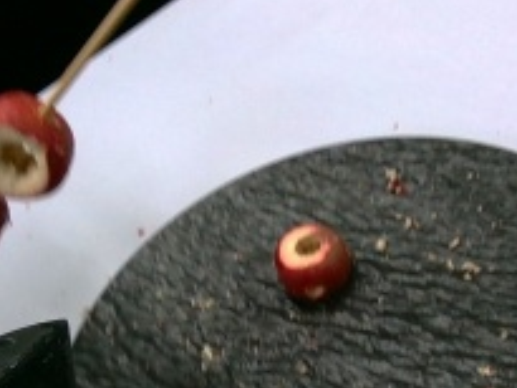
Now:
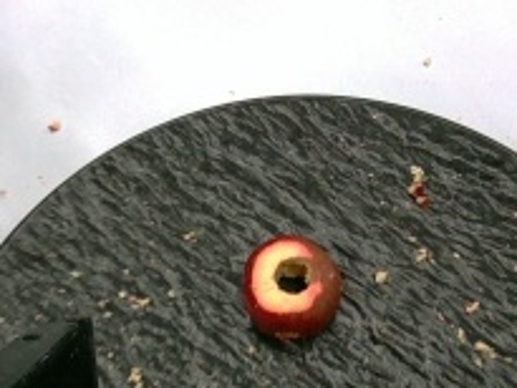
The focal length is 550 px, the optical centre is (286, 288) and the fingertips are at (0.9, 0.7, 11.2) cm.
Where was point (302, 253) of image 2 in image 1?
[313, 230]
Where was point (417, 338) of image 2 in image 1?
[416, 278]
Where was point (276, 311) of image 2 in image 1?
[299, 268]
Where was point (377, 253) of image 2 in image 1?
[374, 233]
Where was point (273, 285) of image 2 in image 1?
[295, 254]
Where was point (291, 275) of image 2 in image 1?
[308, 247]
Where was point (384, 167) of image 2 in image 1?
[368, 179]
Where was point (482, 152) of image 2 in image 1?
[435, 146]
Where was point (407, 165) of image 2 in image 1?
[383, 172]
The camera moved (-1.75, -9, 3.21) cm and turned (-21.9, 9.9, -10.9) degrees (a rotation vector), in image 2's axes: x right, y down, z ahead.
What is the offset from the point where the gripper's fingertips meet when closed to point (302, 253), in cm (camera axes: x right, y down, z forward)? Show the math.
Same point in image 1: (313, 230)
Lens distortion: small
Without the rotation = (313, 230) rotated by (21.9, -9.9, 10.9) degrees = (248, -6)
Disparity in y = -6 - 253 = -259 px
Pixels from centre = -6 - 288 = -294 px
Depth = (focal length * move down - pixels from centre * move ahead) / disparity = (550 * (-9) - (-294) * 3.21) / (-259) = (-4950 - (-943.74)) / (-259) = -4006.26 / (-259) = 15.5 cm
Right of the camera = (x - centre x) * depth / focal length = (302 - 286) * 15.5 / 550 = 0.5 cm
Down from the camera = (y - centre y) * depth / focal length = (253 - 288) * 15.5 / 550 = -1.0 cm
From the fingertips = (right, down, depth) - fingertips = (0.5, -1.0, 15.5) - (0.9, 0.7, 11.2) = (-0.4, -1.7, 4.3) cm
If I closed now, would that point be between the fingertips? no
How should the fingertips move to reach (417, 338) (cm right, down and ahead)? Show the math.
Same point in image 1: (416, 278)
Lens distortion: small
Without the rotation = (416, 278) rotated by (21.9, -9.9, 10.9) degrees = (345, 77)
Disparity in y = 77 - 338 = -261 px
Pixels from centre = 77 - 288 = -211 px
Depth = (focal length * move down - pixels from centre * move ahead) / disparity = (550 * (-9) - (-211) * 3.21) / (-261) = (-4950 - (-677.31)) / (-261) = -4272.69 / (-261) = 16.4 cm
Right of the camera = (x - centre x) * depth / focal length = (417 - 286) * 16.4 / 550 = 3.9 cm
Down from the camera = (y - centre y) * depth / focal length = (338 - 288) * 16.4 / 550 = 1.5 cm
From the fingertips = (right, down, depth) - fingertips = (3.9, 1.5, 16.4) - (0.9, 0.7, 11.2) = (3.0, 0.8, 5.2) cm
If I closed now, would that point be between the fingertips? no
